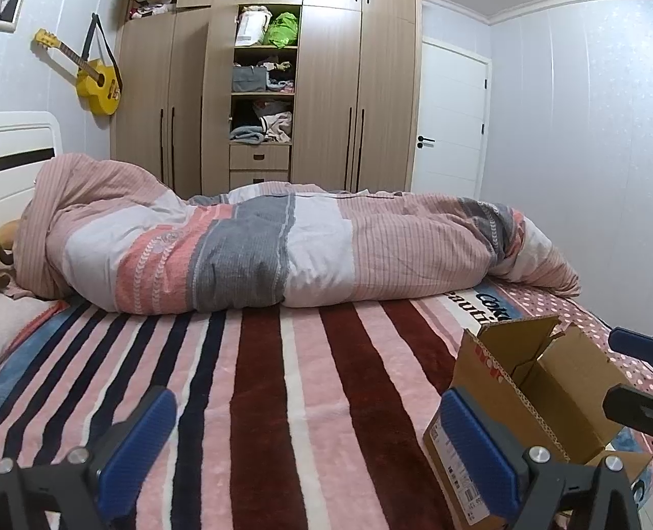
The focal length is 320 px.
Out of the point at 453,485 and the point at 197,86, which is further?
the point at 197,86

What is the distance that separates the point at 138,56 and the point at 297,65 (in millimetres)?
1098

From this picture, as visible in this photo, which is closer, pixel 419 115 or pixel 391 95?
pixel 391 95

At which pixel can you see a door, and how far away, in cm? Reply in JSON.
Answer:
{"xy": [451, 119], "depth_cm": 255.2}

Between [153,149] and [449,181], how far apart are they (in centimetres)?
253.7

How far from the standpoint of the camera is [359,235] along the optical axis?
0.670m

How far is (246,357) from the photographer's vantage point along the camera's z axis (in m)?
0.471

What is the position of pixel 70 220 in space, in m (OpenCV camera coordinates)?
(-0.579, -0.120, 0.535)

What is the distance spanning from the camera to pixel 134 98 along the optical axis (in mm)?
1615

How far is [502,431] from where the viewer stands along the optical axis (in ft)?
0.249

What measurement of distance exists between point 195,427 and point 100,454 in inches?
12.51

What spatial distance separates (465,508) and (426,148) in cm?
284.7

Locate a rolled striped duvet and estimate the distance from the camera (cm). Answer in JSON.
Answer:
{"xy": [290, 247], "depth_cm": 61.5}

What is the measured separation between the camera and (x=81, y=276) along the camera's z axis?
49.1cm

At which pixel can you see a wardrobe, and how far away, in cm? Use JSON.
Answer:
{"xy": [270, 68], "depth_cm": 179.6}

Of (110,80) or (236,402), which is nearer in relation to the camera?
(236,402)

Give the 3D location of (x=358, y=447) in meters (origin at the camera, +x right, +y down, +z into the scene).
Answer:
(0.041, 0.212, 0.321)

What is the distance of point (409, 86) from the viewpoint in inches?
75.58

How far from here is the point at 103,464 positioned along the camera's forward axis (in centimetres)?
5.2

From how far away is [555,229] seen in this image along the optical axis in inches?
73.82

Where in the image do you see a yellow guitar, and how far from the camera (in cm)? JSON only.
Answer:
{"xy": [98, 83], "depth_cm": 129.0}
